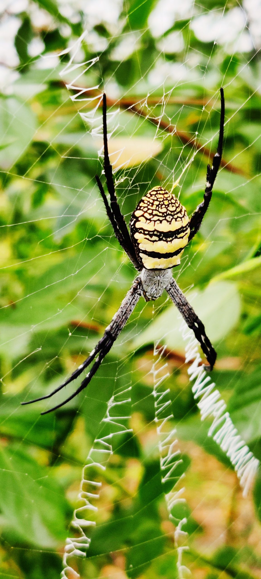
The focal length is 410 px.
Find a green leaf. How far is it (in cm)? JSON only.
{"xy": [207, 310], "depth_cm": 11.7}
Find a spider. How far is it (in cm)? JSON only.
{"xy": [149, 257], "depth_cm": 9.4}
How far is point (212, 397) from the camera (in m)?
0.162
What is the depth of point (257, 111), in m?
0.139
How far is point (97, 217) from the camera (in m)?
0.110
